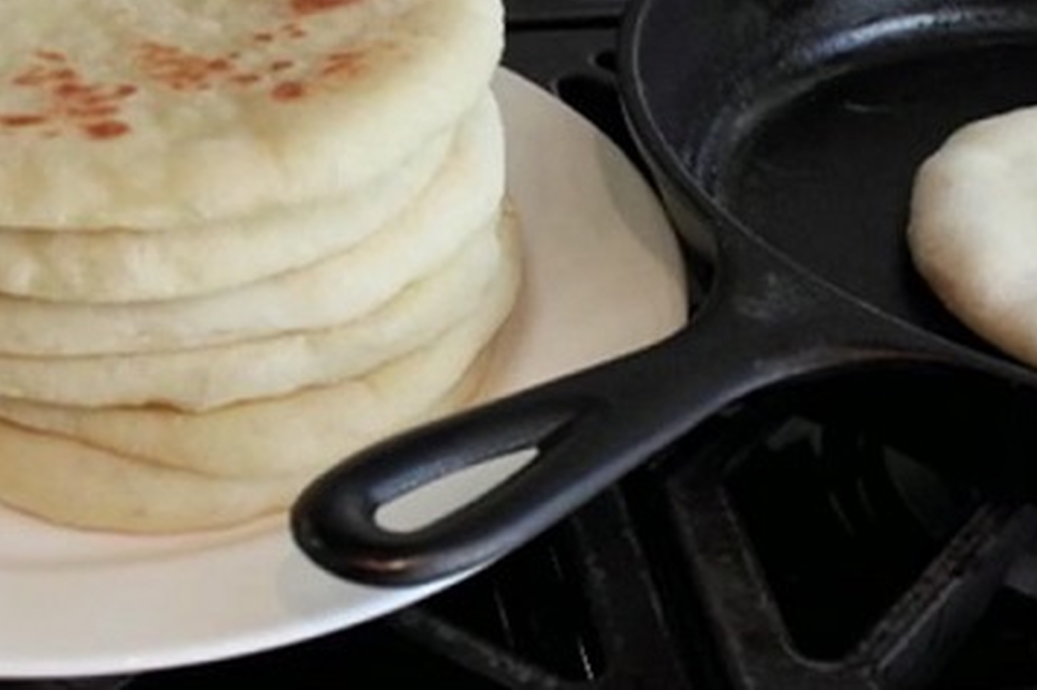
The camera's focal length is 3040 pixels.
Q1. Who's closer to the camera, the point at column 784, row 71 or the skillet handle?
A1. the skillet handle

Q2. Need depth of the handle hole from the camera. Give it in cm. No need to be exact.
A2. approximately 67 cm

Q3. What's the distance to the point at column 363, row 366 from the camera position, in cm? No need to be exact.
A3. approximately 69 cm

Q4. What's the distance between the handle hole at column 448, row 492 and the skillet handle at column 562, row 440, in cm? No need to be exact.
A4. approximately 7 cm

Q5. What distance is the point at column 173, row 387 from the camera at, in cm? No need to be exact.
A5. approximately 66 cm

Q6. Say whether the point at column 366, row 346 is located less than 30 cm from the camera that shot this. Return a boolean.
A6. false

